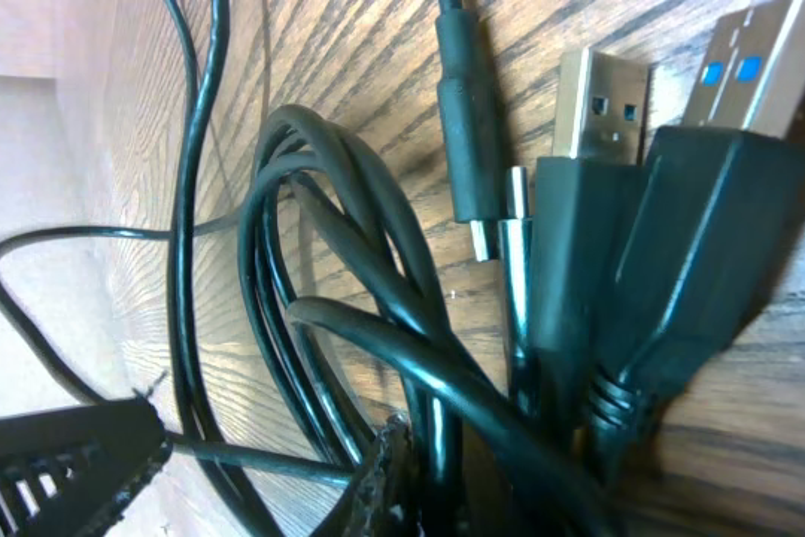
in-plane offset from the gripper axis to the silver connector near column 768, row 39 ... Right by 35 mm and up by 72 mm
